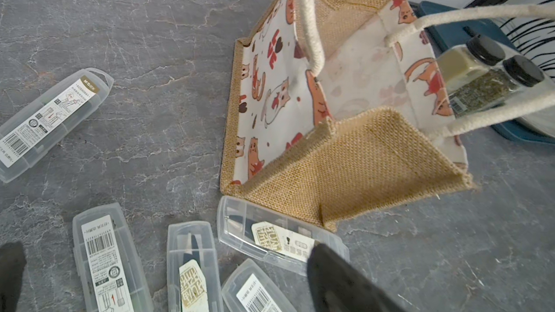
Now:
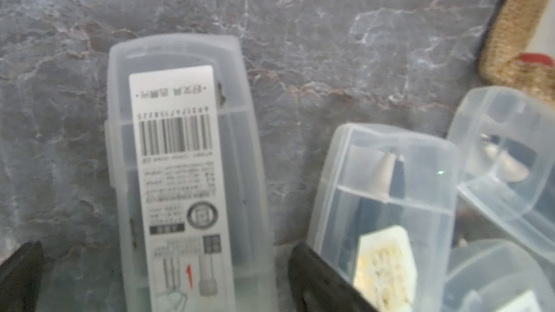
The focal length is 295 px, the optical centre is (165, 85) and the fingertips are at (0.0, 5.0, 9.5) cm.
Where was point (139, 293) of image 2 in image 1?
out of view
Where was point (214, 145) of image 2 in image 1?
[114, 243]
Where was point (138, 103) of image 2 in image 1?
[85, 235]
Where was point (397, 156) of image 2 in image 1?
[191, 233]
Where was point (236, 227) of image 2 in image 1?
[127, 273]
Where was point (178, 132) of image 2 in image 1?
[101, 242]
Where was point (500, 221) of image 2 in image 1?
[238, 249]
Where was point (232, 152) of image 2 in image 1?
[121, 244]
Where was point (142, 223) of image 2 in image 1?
[92, 282]
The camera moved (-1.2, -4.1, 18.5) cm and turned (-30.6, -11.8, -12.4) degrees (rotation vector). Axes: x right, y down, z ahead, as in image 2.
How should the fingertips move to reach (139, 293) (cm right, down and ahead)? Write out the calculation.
In image 1: out of view, so can't triangulate
Depth ≈ 8.5 cm
Right of the camera ≈ -0.8 cm
Down from the camera ≈ 5.6 cm
Offset = (right, down, depth) - fingertips = (-0.8, 5.6, 8.5) - (0.0, 5.0, 9.5) = (-0.8, 0.6, -1.0) cm
If I closed now, would that point be between the fingertips? yes
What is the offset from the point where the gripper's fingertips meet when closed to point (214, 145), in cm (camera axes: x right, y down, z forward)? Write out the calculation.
In image 1: (114, 243)
Lens distortion: small, but non-square pixels can throw off triangulation
Depth ≈ 8.4 cm
Right of the camera = (x - centre x) · depth / focal length = (214 - 165) · 8.4 / 295 = 1.4 cm
Down from the camera = (y - centre y) · depth / focal length = (145 - 85) · 8.4 / 295 = 1.7 cm
Offset = (right, down, depth) - fingertips = (1.4, 1.7, 8.4) - (0.0, 5.0, 9.5) = (1.4, -3.3, -1.1) cm
If I closed now, would that point be between the fingertips? no
